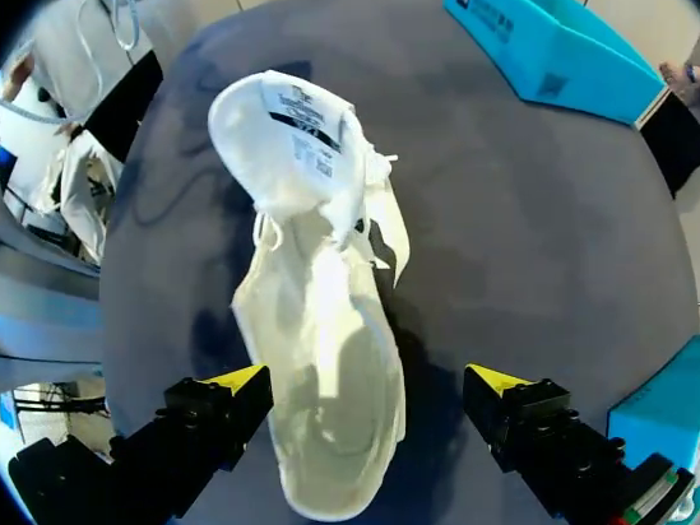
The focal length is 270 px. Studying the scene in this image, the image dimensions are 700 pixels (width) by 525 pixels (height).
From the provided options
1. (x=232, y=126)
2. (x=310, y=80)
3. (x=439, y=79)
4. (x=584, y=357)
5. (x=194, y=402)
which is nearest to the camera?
(x=194, y=402)

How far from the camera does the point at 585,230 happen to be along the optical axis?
0.211 metres

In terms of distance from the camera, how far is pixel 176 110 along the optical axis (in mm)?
342

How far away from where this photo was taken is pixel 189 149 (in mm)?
303

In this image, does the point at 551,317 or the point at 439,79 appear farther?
the point at 439,79

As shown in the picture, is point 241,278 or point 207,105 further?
point 207,105

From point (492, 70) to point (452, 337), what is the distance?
38.3cm

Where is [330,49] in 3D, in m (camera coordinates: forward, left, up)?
(0.328, 0.037, 0.341)

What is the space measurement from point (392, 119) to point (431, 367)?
0.260 meters

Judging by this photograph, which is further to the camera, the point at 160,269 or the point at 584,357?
the point at 160,269

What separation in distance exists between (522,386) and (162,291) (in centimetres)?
32.9

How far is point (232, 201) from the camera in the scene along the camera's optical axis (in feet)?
0.874

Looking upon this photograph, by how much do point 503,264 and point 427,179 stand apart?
4.28 inches

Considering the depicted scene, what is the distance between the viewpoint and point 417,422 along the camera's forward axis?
0.191 metres

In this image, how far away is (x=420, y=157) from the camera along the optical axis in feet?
0.832

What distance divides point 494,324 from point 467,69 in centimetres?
34.9

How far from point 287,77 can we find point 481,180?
22.6cm

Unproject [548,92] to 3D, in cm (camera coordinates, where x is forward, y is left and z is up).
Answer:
(23.4, -26.4, 23.8)

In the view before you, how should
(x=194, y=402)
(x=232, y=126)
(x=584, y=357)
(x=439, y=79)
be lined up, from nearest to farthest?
(x=194, y=402)
(x=232, y=126)
(x=584, y=357)
(x=439, y=79)

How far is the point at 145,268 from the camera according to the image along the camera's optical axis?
0.264 m

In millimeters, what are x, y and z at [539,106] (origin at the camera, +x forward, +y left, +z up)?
(259, -261, 225)

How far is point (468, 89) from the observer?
0.903 feet

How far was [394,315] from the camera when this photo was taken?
217 millimetres
